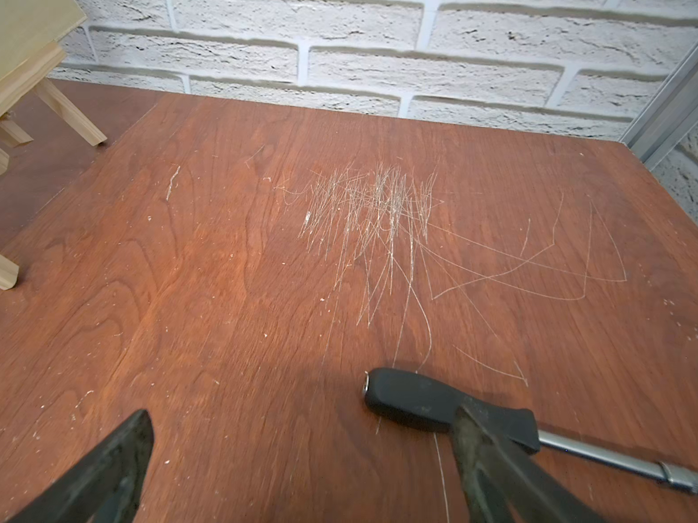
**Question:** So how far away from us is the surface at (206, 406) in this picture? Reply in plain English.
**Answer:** From the viewpoint of this photo, the surface at (206, 406) is 15.9 centimetres away.

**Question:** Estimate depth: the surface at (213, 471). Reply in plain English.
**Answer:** The z-distance from the camera to the surface at (213, 471) is 14.3 centimetres.

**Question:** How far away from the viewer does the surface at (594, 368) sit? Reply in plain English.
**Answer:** Relative to the camera, the surface at (594, 368) sits at a depth of 21.2 centimetres.

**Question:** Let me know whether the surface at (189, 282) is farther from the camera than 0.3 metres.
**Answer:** Nope.

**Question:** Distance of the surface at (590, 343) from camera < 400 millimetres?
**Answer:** Yep.

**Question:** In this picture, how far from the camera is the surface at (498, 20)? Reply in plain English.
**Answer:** The surface at (498, 20) appears at a camera distance of 32.9 centimetres.

